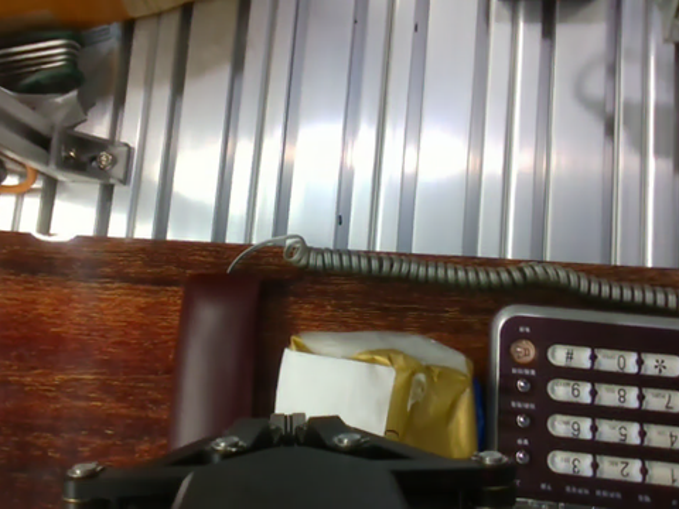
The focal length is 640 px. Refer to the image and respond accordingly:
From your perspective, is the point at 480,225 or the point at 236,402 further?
the point at 480,225

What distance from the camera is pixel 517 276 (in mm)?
376

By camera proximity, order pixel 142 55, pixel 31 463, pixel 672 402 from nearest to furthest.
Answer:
pixel 672 402, pixel 31 463, pixel 142 55

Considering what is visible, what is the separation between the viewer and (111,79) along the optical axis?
425 mm

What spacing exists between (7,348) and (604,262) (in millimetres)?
372

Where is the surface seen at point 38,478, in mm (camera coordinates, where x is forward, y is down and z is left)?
(387, 138, 186)

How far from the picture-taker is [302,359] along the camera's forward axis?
1.066 feet

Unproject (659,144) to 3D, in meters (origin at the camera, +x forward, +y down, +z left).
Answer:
(0.397, -0.066, -0.191)

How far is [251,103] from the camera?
1.368 feet

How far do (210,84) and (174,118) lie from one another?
0.107 feet

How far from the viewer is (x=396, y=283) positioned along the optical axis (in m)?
0.391

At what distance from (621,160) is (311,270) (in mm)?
198

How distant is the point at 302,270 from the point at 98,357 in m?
0.140

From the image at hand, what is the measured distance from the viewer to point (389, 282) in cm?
39.1

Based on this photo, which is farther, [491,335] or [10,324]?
[10,324]

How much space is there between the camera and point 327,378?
0.312 metres

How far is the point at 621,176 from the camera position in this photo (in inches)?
15.58

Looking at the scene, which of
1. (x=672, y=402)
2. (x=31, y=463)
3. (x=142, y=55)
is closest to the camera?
(x=672, y=402)

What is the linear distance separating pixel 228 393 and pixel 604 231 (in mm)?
241

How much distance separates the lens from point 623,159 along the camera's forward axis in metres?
0.397

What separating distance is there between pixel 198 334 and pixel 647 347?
0.244 meters

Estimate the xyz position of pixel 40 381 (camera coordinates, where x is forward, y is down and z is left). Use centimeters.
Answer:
(39.6, 8.0, 18.9)

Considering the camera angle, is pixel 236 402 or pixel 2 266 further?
pixel 2 266
